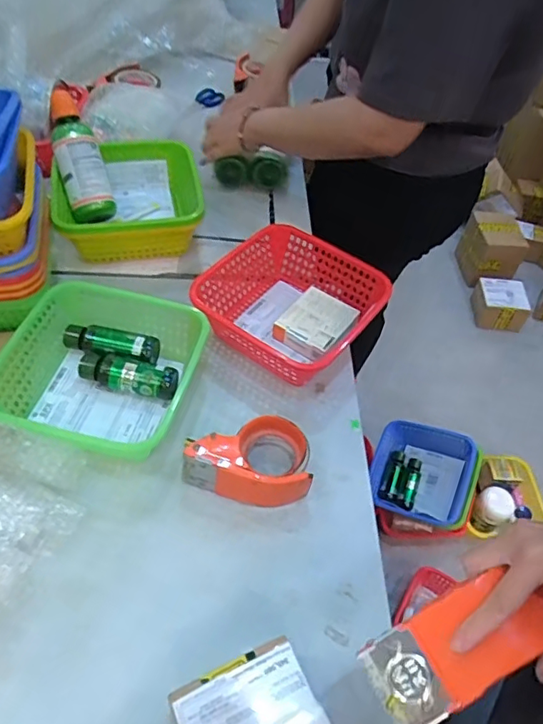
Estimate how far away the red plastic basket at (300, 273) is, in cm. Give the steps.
Edge pixels: (237, 352), (340, 249)
Real size ~ 21.0 cm
Size in the image = sqrt((340 - 237)**2 + (352 - 249)**2) = 146 px
Focal length ~ 530 px
Depth = focal length * real size / size in the image = 530 * 21.0 / 146 = 76.2 cm
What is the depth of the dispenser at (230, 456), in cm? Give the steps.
Edge pixels: (182, 475), (312, 475)
Real size ~ 15.3 cm
Size in the image = 312 - 182 = 130 px
Depth = focal length * real size / size in the image = 530 * 15.3 / 130 = 62.4 cm
